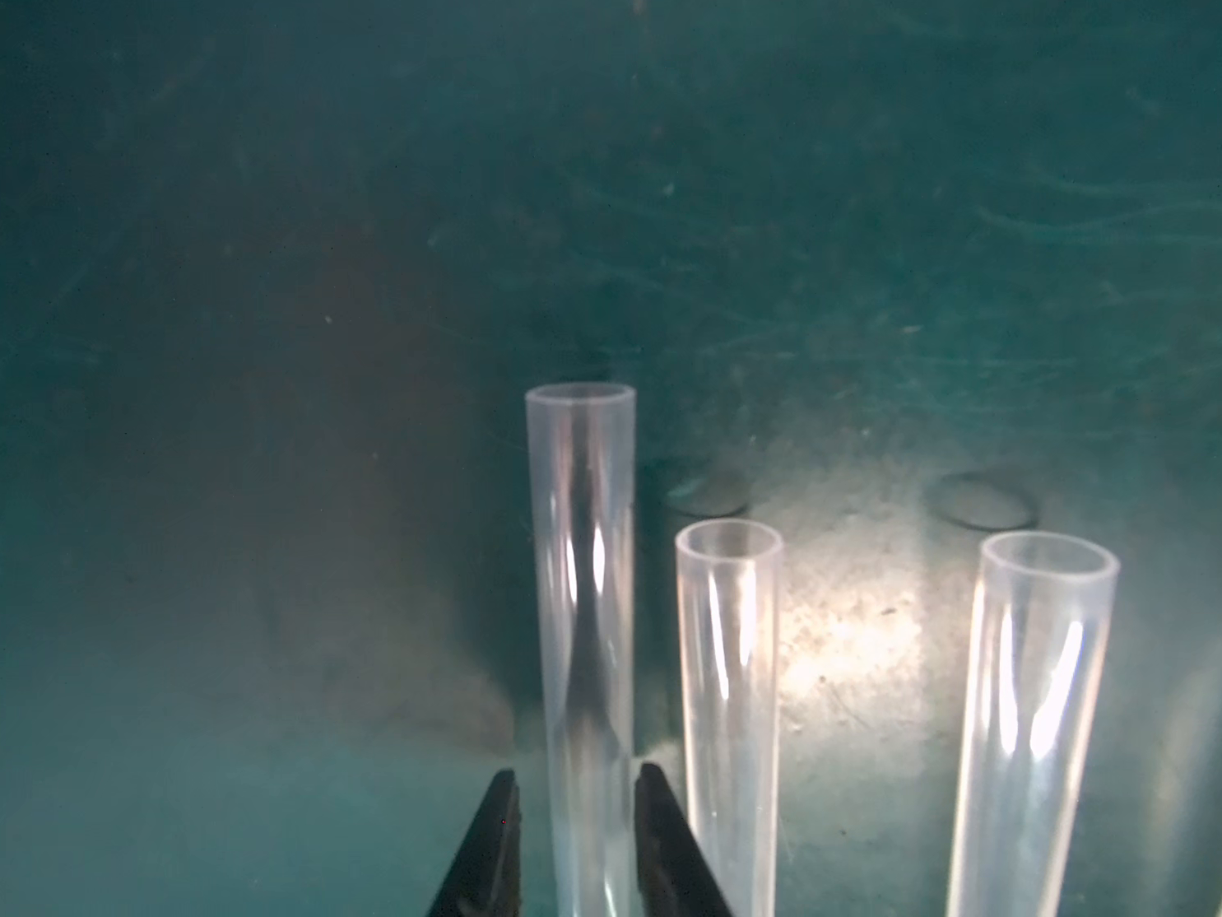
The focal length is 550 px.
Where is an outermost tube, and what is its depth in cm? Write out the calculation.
Location: (585, 579)
Endpoints: (542, 649), (632, 649)
Span in the image = 632 - 542 = 90 px
Actual span ≈ 1.5 cm
Distance = focal length × actual span / span in the image = 550 × 1.5 / 90 = 9.2 cm
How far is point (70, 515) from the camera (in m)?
0.097
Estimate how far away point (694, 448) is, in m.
0.086
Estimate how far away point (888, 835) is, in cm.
10.4
